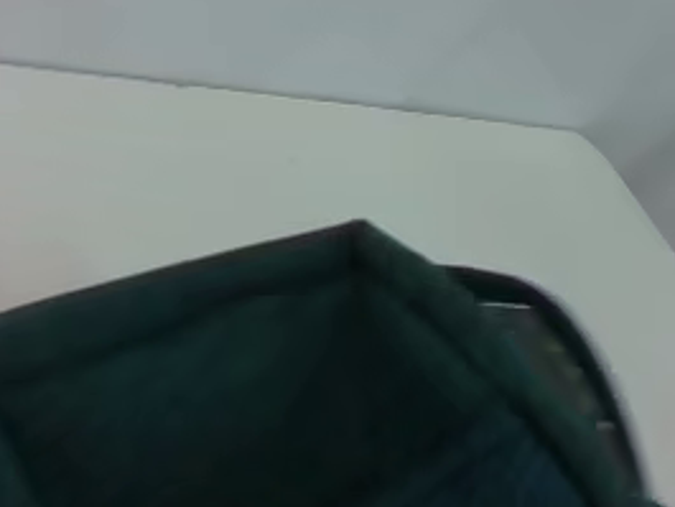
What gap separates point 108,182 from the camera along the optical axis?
0.586 metres

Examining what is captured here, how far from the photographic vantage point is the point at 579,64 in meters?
0.869

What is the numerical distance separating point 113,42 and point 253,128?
0.095 m

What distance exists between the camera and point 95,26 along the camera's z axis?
0.597 m

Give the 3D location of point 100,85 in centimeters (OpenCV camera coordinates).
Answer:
(-9.6, -6.8, 62.6)

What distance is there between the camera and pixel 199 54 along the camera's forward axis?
2.139 feet

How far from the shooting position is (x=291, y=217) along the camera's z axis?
0.661 m

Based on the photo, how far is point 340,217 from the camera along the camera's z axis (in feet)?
2.256

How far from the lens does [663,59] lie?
0.924 m

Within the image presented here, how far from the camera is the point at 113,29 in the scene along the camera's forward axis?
0.605 meters

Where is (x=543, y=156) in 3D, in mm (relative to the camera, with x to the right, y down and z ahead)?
(119, -56, 893)

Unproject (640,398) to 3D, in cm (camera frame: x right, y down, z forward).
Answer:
(15.0, 7.2, 77.3)

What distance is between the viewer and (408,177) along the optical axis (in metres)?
0.760
